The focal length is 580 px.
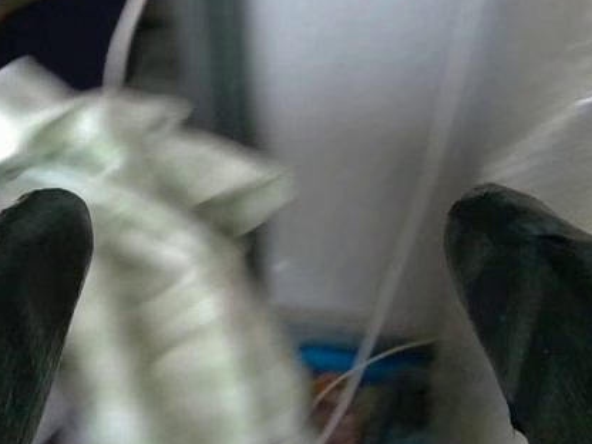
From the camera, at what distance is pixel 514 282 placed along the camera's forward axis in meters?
0.085

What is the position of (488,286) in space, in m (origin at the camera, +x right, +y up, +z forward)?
(0.030, -0.010, 0.093)

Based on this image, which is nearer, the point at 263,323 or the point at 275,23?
the point at 263,323

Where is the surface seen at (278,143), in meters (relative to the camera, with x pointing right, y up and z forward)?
(-0.028, 0.123, 0.893)

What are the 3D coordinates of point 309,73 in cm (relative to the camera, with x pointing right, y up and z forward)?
(1.9, 21.6, 83.0)

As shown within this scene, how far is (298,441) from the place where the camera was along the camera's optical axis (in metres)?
0.287

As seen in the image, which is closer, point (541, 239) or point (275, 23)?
point (541, 239)

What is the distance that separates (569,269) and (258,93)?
815 mm

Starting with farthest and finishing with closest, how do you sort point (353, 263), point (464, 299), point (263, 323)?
1. point (353, 263)
2. point (263, 323)
3. point (464, 299)

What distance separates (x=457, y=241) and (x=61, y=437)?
7.54 inches

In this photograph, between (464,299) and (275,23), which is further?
(275,23)

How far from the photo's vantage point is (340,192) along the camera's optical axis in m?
0.912

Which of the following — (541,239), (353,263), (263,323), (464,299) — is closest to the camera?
(541,239)

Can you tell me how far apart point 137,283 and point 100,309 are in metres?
0.026

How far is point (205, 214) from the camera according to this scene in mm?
371

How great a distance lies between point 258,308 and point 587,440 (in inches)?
8.86

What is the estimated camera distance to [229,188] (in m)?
0.369

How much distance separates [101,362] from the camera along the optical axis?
0.245m

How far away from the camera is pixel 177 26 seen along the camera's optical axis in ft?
2.549

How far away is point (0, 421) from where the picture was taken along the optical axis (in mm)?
67

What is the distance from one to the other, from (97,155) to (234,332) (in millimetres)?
131

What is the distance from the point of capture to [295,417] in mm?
283

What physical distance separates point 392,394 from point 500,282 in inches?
35.30
